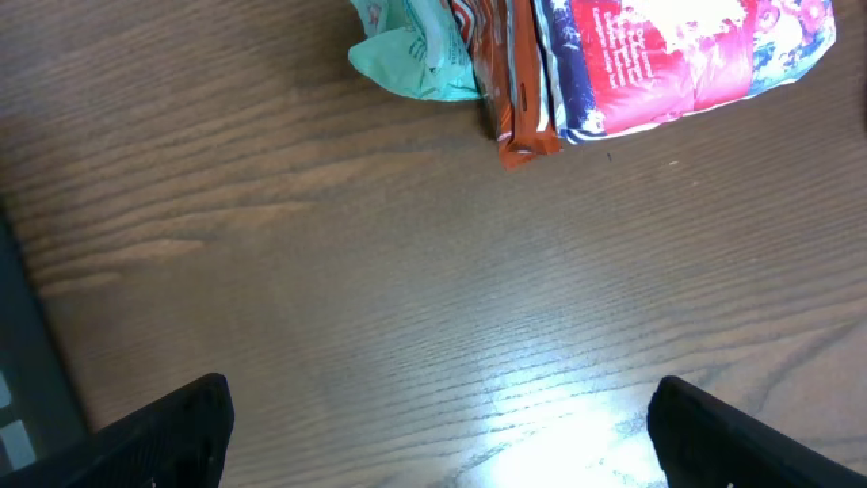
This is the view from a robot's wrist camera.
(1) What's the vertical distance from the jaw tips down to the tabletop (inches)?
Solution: about 7.0in
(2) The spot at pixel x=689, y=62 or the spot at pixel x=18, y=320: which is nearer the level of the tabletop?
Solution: the spot at pixel x=18, y=320
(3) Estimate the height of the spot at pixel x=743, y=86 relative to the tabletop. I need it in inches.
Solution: about 1.5in
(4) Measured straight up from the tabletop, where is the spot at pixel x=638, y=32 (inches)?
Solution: about 2.0in
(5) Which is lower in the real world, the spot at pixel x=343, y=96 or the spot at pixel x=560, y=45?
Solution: the spot at pixel x=343, y=96
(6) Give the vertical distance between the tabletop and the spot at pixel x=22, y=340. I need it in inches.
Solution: about 1.0in
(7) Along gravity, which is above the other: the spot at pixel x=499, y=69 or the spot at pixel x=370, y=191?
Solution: the spot at pixel x=499, y=69
